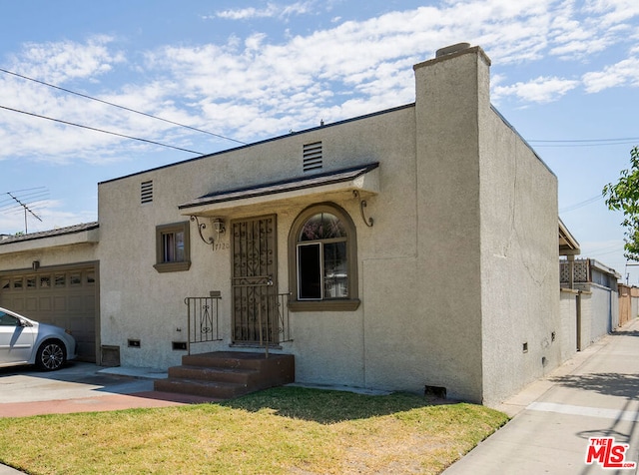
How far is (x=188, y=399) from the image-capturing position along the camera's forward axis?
27.4ft

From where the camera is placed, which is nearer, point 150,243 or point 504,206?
point 504,206

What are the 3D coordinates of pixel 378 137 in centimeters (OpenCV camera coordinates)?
(97, -164, 885)

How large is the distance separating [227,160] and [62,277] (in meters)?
6.67

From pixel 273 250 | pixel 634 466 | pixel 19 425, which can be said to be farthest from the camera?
pixel 273 250

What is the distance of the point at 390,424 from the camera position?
6488mm

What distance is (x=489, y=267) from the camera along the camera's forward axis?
8.13 meters

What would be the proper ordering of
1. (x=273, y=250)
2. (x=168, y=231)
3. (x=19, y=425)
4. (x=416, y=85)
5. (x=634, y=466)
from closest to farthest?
(x=634, y=466), (x=19, y=425), (x=416, y=85), (x=273, y=250), (x=168, y=231)

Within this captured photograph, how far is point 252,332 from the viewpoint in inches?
404

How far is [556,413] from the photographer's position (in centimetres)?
752

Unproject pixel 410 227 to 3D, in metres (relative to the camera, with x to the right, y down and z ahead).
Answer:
(1.41, -0.16, 8.39)

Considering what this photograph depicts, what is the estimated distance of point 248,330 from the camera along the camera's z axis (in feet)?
33.9

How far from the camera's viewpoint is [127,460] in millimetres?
5277

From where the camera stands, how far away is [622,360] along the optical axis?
1349 cm

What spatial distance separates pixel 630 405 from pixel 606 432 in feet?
5.99

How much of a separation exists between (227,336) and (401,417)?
4.79 meters

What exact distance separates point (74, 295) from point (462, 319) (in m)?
10.6

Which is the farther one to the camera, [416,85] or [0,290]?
[0,290]

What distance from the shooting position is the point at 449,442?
591 cm

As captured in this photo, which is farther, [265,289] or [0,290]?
[0,290]

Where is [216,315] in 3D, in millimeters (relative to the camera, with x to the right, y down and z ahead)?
(-2066, 1567, 10836)

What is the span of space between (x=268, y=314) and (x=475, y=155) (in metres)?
4.67

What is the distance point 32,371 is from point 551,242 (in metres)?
12.4
